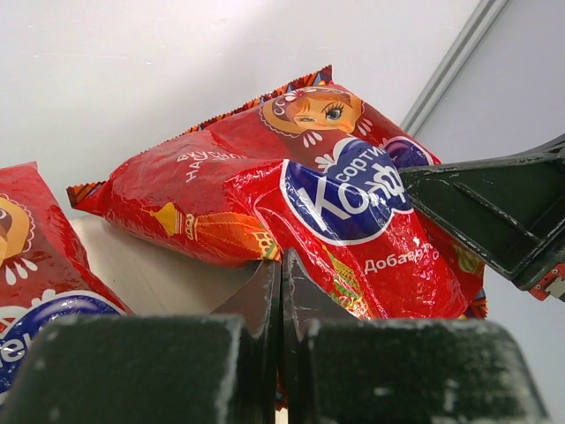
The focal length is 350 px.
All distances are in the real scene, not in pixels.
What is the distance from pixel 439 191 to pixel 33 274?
0.627 feet

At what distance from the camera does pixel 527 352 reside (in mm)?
568

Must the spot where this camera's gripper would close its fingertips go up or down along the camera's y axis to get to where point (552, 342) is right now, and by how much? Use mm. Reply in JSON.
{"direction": "down", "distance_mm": 188}

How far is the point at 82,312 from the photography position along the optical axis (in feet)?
0.408

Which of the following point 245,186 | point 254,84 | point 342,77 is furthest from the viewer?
point 342,77

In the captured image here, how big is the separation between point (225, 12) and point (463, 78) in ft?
1.454

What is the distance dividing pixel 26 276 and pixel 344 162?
0.479 ft

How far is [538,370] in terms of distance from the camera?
1.838 ft

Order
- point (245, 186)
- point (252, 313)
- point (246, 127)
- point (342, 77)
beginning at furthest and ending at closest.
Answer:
point (342, 77) → point (246, 127) → point (245, 186) → point (252, 313)

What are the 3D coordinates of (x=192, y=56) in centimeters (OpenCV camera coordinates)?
(-8.3, -14.8, 31.7)

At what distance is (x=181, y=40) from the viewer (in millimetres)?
301

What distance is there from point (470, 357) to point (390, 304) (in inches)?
5.96

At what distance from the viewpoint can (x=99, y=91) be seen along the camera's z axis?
29.5 centimetres

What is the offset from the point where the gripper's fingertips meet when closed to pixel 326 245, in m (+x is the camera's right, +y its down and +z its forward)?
(0.023, -0.004, 0.007)

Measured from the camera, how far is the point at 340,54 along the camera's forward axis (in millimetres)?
418

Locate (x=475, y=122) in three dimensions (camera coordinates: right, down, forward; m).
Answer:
(0.327, -0.155, 0.564)

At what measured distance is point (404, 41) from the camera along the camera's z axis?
46.8 centimetres

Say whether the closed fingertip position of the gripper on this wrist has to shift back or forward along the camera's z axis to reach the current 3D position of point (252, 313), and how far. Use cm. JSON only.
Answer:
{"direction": "back", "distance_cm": 7.0}

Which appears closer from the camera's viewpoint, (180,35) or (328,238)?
(328,238)

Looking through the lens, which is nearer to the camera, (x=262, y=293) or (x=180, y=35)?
(x=262, y=293)

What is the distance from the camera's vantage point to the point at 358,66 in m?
0.455

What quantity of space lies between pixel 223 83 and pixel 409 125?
1.339 feet

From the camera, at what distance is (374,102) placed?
1.766ft

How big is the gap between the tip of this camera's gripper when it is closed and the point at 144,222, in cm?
6.4

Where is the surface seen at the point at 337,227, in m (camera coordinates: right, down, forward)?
(0.027, 0.006, 0.162)

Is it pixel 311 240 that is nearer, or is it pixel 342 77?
pixel 311 240

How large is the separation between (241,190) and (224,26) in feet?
0.786
